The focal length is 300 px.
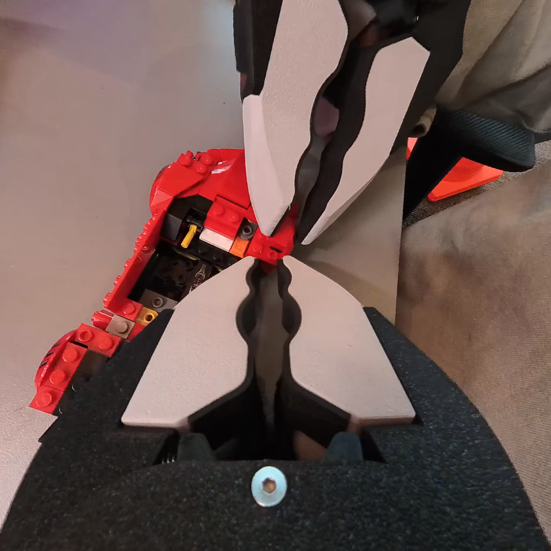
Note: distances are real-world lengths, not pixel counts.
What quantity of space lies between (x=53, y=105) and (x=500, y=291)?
0.920 feet

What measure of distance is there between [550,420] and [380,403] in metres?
0.12

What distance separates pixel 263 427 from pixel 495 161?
329mm

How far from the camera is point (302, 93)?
10.9cm

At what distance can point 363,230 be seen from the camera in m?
0.19

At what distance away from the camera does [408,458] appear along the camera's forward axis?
0.06 m

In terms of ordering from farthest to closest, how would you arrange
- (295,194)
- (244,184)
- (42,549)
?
(244,184)
(295,194)
(42,549)

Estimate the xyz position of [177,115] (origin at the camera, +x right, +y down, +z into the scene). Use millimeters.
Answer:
(-63, -102, 190)

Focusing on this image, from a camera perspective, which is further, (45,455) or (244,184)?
(244,184)

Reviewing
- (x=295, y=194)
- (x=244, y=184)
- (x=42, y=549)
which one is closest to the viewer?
(x=42, y=549)

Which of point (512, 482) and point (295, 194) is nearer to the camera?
point (512, 482)

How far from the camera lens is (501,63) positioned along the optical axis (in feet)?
0.69

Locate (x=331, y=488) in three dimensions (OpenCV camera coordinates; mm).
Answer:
(9, 35, 49)

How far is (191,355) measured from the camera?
0.258ft

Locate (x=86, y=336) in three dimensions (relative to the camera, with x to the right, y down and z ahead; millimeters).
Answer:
(-74, 24, 114)

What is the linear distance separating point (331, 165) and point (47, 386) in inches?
5.60

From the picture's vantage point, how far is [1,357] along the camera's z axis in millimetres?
131

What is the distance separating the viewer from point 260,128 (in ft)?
0.36

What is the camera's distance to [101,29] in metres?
0.20

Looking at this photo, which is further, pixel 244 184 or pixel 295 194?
pixel 244 184

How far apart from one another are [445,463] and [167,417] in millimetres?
56

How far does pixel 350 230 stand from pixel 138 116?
15.0cm

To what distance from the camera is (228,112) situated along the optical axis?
7.77 inches
